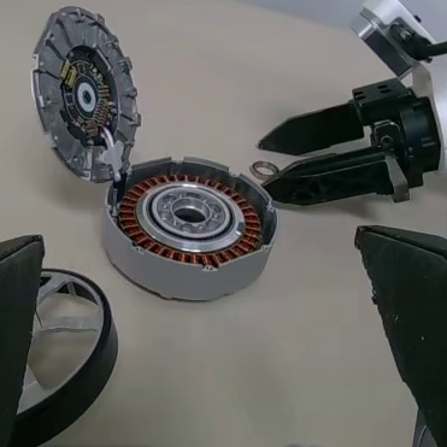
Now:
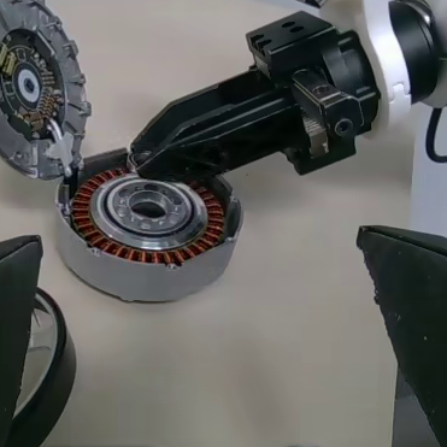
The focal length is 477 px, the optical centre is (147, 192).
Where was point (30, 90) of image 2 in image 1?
[88, 101]
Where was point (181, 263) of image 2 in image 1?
[217, 265]
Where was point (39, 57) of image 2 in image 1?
[96, 71]
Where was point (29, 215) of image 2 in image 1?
[80, 214]
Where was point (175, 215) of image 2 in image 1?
[214, 221]
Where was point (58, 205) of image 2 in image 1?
[107, 206]
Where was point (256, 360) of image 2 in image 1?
[284, 361]
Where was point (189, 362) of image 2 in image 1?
[221, 357]
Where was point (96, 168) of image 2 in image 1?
[144, 174]
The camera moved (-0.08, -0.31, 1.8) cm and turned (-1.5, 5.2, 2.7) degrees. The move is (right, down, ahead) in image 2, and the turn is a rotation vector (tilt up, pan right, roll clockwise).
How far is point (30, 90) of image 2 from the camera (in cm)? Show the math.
Same point in image 1: (88, 101)
Lens distortion: small
Without the rotation = (88, 101) rotated by (1.5, -5.2, -2.7) degrees = (38, 90)
Disparity in x = 38 - 30 = 8 px, too small to triangulate
Estimated depth ≈ 21.1 cm
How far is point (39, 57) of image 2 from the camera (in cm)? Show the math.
Same point in image 1: (96, 71)
Lens distortion: small
Without the rotation = (96, 71) rotated by (1.5, -5.2, -2.7) degrees = (45, 59)
Disparity in x = 45 - 39 = 6 px, too small to triangulate
Estimated depth ≈ 21.7 cm
